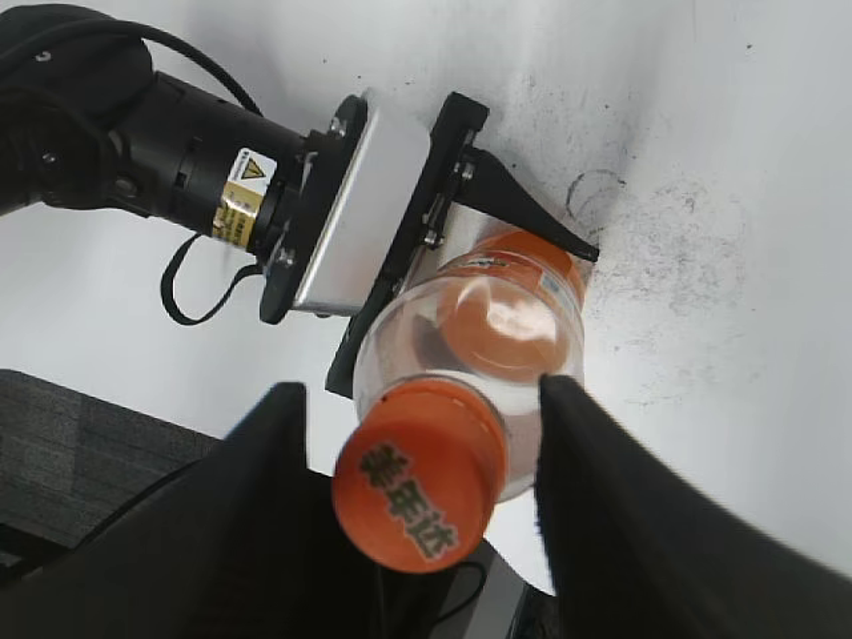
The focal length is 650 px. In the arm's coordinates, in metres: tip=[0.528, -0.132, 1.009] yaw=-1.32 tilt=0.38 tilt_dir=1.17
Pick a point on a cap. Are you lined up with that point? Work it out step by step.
Cap: at (420, 486)
Spot straight below the gripper: (422, 431)
Offset right in the image ≈ 0.005 m
Offset up in the image ≈ -0.002 m
Image right, in the arm's axes = (cos(yaw), sin(yaw)) = (cos(-1.32), sin(-1.32)) = (0.248, -0.969)
Image up, in the arm's axes = (-sin(yaw), cos(yaw)) = (0.969, 0.248)
Move = offset right × image right + offset up × image up = 0.005 × (0.248, -0.969) + (-0.002) × (0.969, 0.248) = (-0.001, -0.005) m
Target = tip + move = (0.528, -0.132) + (-0.001, -0.005) = (0.527, -0.137) m
Distance to move = √((-0.001)² + (-0.005)²) = 0.005 m
Lined up (within 0.02 m)? 0.005 < 0.02, so yes
